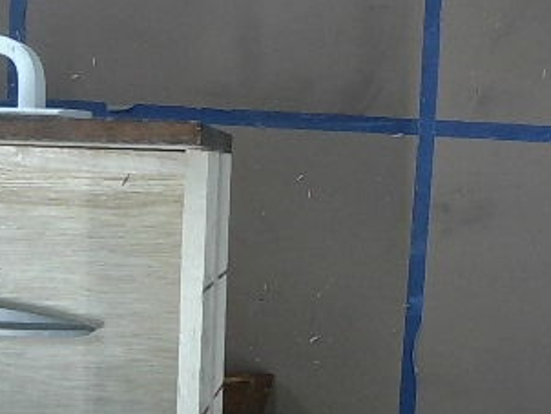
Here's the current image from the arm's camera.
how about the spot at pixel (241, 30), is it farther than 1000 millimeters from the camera nope
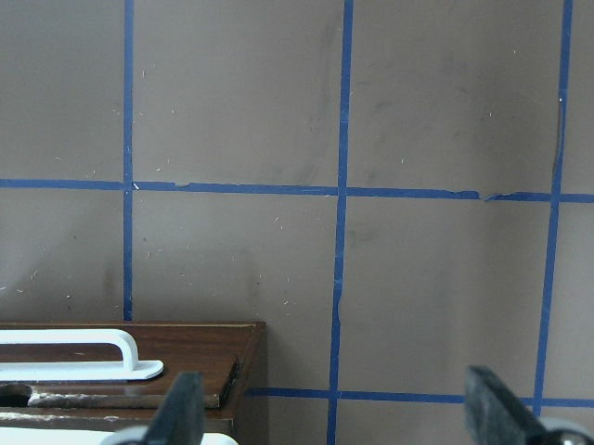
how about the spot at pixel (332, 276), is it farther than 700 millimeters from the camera nope
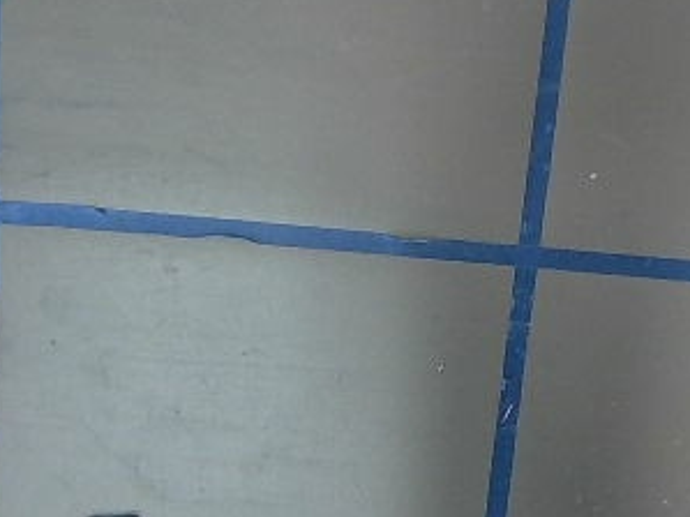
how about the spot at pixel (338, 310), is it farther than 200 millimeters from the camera yep
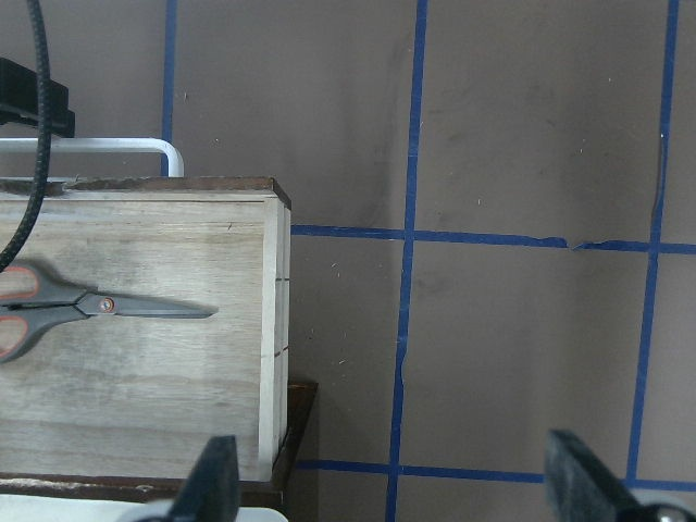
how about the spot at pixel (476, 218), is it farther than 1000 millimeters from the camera nope
